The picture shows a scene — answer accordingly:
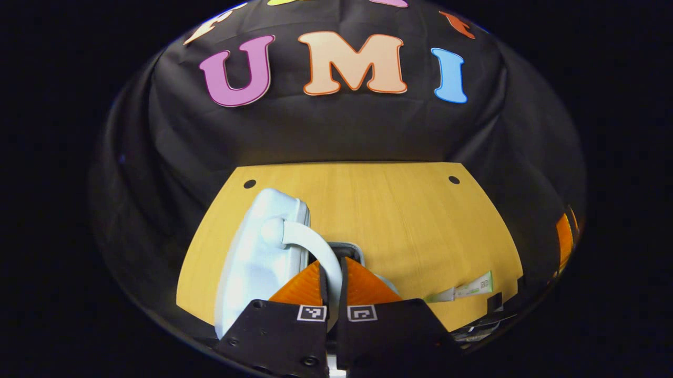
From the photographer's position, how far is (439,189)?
552 millimetres

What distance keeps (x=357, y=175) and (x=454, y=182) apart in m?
0.42

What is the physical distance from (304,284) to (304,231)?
5.2 cm

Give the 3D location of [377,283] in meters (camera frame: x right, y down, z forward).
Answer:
(0.029, 0.071, 0.098)

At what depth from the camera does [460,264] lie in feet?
1.11

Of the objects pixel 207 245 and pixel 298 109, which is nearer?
pixel 207 245

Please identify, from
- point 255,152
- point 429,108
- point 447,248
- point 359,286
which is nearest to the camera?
point 359,286

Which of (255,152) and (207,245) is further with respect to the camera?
(255,152)

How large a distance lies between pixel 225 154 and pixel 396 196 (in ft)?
2.40

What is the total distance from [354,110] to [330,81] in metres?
0.14

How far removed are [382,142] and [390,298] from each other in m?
0.62

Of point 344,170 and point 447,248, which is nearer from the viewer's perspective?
point 447,248

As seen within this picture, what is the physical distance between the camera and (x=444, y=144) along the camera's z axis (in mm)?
601

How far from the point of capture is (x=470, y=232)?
407 millimetres

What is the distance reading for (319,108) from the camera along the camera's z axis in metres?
0.50

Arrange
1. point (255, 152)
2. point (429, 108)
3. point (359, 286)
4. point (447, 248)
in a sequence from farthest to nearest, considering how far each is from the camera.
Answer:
point (255, 152)
point (429, 108)
point (447, 248)
point (359, 286)

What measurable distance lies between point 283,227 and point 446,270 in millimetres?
443

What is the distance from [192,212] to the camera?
2.209 ft

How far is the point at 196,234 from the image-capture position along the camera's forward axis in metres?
0.42

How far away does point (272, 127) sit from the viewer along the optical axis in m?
0.54

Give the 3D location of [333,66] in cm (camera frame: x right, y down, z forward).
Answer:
(-1.0, -44.2, 38.2)

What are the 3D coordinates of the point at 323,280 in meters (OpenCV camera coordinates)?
(-0.009, 0.071, 0.104)

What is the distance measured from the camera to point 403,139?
0.60 meters
